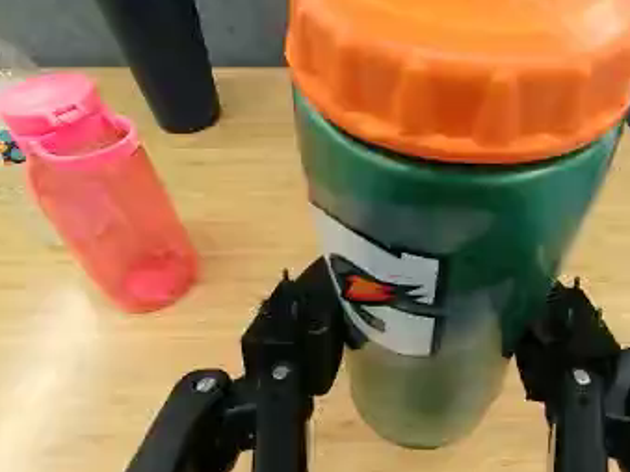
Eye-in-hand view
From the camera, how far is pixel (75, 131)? 28.6 cm.
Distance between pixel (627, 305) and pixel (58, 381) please 41.0 cm.
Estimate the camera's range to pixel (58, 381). 36.2 cm.
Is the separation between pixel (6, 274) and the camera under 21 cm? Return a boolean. False
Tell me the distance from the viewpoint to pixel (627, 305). 30.5 cm.
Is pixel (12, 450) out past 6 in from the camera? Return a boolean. True
